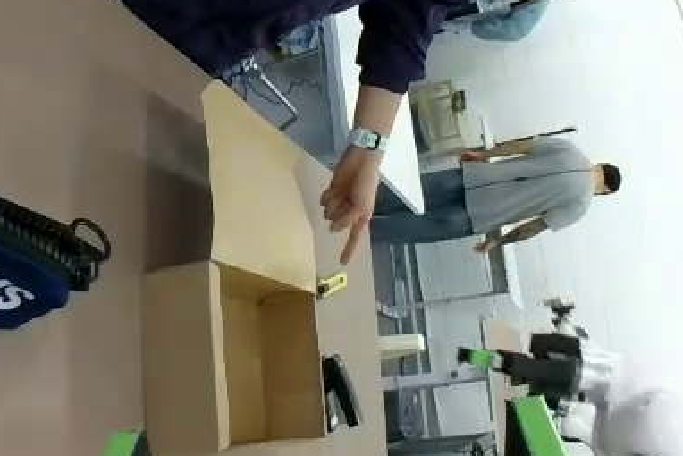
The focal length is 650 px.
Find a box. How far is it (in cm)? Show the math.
Location: (252, 376)
Endpoints: (214, 83), (237, 445)
Size in pixels = √((237 - 214)² + (445 - 83)²) = 363 px
True size ≈ 41.8 cm
Depth = focal length · true size / size in pixels = 650 · 41.8 / 363 = 74.8 cm
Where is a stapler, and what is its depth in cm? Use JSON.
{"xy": [344, 408], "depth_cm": 99.5}
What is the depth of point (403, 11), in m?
0.882
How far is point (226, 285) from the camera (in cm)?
72.9
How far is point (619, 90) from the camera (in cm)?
409.2
